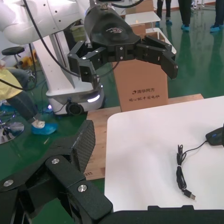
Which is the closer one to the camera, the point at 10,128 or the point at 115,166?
the point at 115,166

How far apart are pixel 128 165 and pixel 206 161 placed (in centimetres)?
22.3

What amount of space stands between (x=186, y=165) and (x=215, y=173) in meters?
0.080

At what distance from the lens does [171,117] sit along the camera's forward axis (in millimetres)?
734

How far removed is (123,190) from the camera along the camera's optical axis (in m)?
0.516

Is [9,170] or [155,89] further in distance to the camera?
[9,170]

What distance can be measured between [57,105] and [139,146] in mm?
1898

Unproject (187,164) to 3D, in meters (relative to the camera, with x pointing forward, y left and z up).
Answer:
(0.543, -0.211, -0.149)

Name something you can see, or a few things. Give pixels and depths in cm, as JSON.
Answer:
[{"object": "mouse", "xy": [214, 137], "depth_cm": 59.9}]

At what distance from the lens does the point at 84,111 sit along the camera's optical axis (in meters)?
2.354

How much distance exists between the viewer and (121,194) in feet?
1.660

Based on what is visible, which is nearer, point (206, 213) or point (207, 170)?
point (206, 213)

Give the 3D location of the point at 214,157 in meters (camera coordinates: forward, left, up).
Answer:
(0.544, -0.295, -0.133)

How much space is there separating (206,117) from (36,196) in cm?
71.9

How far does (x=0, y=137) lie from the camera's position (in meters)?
2.359

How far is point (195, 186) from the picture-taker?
48.3 centimetres

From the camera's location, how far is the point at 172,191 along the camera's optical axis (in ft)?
1.583

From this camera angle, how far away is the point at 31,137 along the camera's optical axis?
7.566 feet
